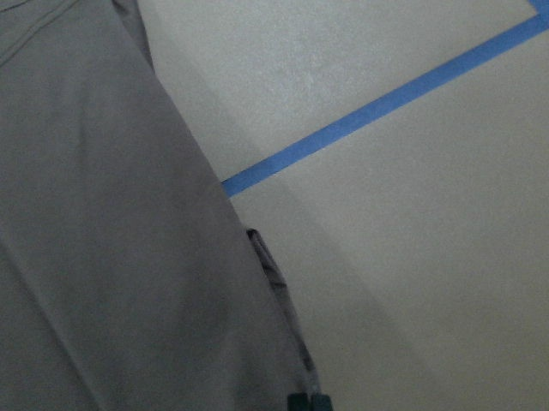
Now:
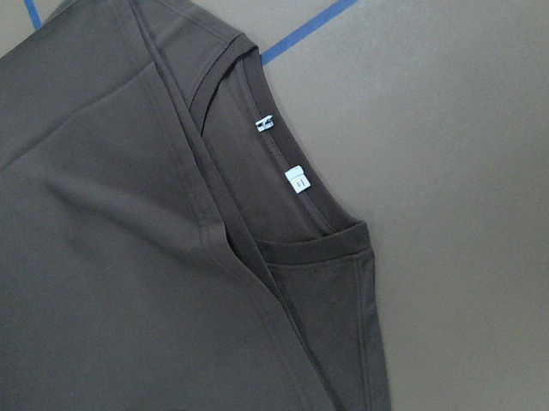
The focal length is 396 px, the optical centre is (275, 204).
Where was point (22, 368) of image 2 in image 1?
out of view
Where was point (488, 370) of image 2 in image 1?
out of view
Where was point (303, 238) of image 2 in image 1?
out of view
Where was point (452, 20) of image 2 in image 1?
[476, 187]
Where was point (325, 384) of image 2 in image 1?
out of view
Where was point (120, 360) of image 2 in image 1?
out of view
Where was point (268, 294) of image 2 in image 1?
out of view
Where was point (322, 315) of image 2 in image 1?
out of view
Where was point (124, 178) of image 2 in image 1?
out of view
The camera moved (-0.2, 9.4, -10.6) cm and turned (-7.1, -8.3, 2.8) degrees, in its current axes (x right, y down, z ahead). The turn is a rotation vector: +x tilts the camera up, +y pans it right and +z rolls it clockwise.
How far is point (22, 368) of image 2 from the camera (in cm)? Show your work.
In image 1: out of view, so can't triangulate
Depth: about 36.8 cm
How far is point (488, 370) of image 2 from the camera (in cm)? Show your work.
In image 1: out of view, so can't triangulate
Depth: about 24.9 cm
